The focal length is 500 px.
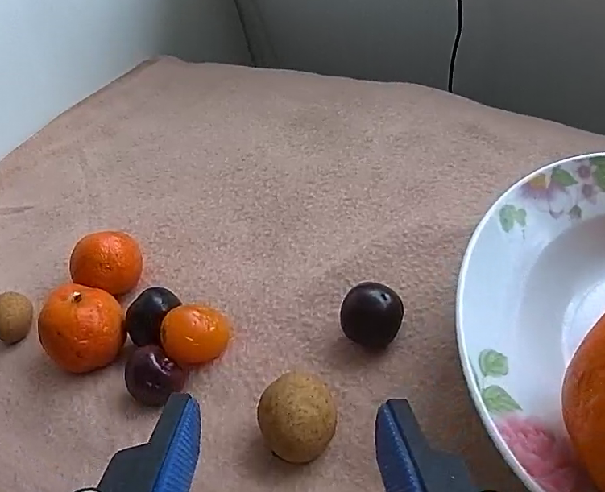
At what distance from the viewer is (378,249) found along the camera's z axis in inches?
8.66

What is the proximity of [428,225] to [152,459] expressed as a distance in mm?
171

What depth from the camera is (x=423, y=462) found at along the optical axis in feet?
0.284

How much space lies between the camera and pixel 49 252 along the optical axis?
0.276 meters

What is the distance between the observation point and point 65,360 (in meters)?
0.194

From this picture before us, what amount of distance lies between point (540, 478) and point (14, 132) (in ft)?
1.429

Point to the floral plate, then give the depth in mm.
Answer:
[522,259], 179 mm

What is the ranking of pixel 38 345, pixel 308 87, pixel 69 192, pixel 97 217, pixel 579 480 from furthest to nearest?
pixel 308 87 → pixel 69 192 → pixel 97 217 → pixel 38 345 → pixel 579 480

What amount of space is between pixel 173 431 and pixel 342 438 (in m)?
0.085

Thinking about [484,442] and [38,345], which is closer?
[484,442]

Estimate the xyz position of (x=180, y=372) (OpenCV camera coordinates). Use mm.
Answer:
(-48, 49, 187)

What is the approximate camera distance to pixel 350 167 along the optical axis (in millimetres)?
269

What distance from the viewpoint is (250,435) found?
0.172m

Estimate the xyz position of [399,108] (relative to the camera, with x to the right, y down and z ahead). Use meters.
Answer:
(0.061, -0.087, 0.302)

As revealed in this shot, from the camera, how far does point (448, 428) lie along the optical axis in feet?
0.522

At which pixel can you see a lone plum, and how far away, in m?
[370,316], 0.182 m

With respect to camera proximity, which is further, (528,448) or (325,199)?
(325,199)

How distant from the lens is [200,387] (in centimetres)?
19.1

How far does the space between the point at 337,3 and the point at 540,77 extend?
21.1cm
